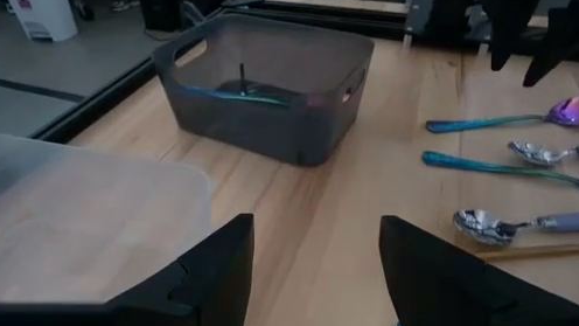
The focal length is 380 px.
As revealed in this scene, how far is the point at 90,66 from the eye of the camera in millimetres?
2403

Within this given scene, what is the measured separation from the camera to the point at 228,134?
1.231 feet

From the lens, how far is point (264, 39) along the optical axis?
0.46 m

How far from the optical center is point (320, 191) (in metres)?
0.33

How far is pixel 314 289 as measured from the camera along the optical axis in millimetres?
254

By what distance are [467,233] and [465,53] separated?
0.36 metres

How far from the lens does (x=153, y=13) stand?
274.6 cm

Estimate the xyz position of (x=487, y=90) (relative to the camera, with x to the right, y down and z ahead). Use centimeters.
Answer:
(24.2, -8.8, 46.2)

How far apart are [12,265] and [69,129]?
16.4 cm

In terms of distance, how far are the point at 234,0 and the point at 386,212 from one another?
53.8 centimetres

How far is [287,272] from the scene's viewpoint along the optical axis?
26.5 cm

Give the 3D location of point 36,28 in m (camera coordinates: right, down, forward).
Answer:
(-1.825, -0.970, 2.719)

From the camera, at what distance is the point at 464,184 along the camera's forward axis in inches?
13.18

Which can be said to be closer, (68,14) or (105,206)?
(105,206)

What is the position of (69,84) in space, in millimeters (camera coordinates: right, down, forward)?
(-1295, -460, 2216)

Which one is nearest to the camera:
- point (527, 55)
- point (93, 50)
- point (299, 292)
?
point (299, 292)

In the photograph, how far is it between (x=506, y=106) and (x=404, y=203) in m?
0.22

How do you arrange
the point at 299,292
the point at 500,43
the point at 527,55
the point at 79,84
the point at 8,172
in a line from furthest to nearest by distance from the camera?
the point at 79,84 > the point at 527,55 > the point at 500,43 > the point at 8,172 > the point at 299,292

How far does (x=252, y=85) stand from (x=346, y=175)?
20.1 cm

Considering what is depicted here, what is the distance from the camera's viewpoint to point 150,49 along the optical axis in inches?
101.54

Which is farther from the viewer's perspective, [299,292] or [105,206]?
[105,206]

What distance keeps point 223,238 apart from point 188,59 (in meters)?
0.40

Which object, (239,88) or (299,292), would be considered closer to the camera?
(299,292)
